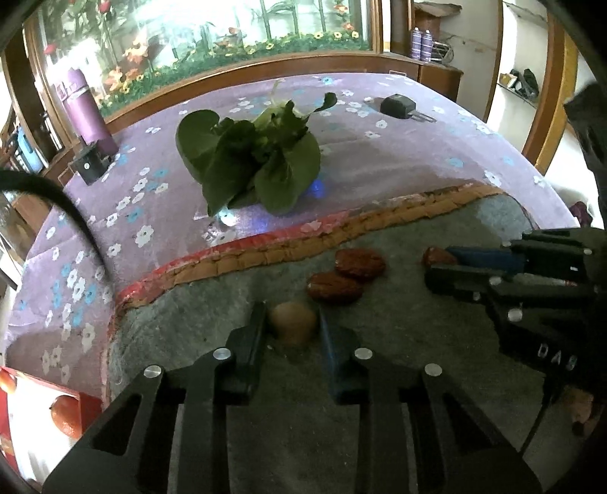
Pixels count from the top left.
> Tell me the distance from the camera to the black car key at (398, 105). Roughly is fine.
0.27 m.
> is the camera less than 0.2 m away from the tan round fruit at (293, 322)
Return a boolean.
True
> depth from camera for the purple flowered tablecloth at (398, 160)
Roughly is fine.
0.21 m.
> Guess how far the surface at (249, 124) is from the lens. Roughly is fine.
0.16 m.
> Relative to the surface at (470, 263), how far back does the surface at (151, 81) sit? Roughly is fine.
0.68 m.
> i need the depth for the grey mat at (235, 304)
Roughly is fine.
0.13 m.
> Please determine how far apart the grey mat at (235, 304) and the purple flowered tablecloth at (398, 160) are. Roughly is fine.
0.21 m.
